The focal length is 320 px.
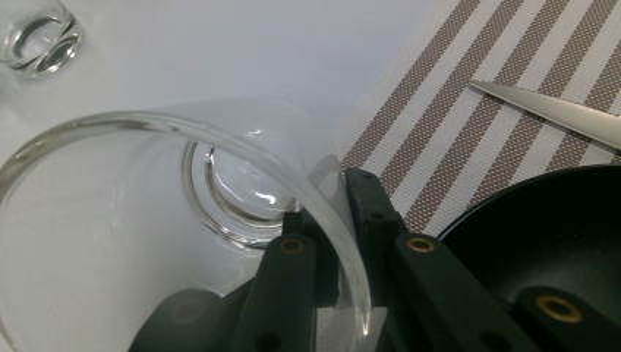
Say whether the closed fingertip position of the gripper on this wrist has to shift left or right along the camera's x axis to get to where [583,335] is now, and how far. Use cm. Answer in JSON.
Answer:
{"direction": "right", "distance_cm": 3.3}

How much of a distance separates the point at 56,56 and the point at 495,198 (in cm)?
32.3

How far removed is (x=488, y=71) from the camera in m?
0.189

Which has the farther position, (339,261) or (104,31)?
(104,31)

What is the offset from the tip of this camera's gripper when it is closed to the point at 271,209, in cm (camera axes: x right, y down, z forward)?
(-2.6, 0.8, 3.0)

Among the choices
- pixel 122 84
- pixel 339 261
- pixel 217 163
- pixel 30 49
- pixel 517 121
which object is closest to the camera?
pixel 339 261

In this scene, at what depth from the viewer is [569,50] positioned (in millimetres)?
185

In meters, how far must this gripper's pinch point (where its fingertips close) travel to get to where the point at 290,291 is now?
0.057

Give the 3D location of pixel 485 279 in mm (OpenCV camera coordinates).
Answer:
(78, 46, 140)

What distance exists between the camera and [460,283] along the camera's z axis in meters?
0.058

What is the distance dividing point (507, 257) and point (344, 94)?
4.88 inches

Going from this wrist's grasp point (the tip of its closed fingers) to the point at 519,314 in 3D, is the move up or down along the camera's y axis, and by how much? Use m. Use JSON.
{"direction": "down", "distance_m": 0.018}

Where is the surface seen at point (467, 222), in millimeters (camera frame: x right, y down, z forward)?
(68, 20, 137)

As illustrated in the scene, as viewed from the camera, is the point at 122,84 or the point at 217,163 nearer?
the point at 217,163

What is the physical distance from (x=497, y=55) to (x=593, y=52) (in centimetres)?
5.1

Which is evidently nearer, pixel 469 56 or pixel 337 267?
pixel 337 267

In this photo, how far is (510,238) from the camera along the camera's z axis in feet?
0.458

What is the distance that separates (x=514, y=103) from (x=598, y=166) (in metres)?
0.057

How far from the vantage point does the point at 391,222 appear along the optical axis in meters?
0.076

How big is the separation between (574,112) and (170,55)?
0.860ft

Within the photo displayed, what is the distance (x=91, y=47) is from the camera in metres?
0.256

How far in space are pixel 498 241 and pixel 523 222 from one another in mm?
14

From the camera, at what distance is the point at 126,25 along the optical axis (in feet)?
0.846

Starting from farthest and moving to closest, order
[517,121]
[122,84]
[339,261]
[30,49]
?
1. [30,49]
2. [122,84]
3. [517,121]
4. [339,261]

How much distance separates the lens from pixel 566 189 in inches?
5.34

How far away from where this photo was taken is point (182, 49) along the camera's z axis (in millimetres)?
237

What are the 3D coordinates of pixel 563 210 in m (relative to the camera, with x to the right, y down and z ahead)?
(0.110, 0.015, 0.137)
